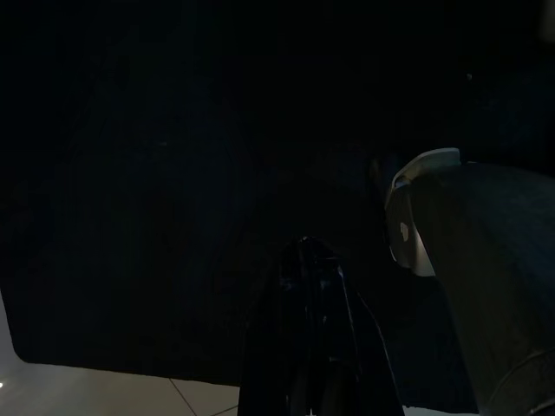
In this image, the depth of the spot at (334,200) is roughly 441 mm.
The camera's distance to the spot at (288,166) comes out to 444 mm.
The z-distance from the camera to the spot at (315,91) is 422 mm.
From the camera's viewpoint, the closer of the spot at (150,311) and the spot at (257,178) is the spot at (257,178).
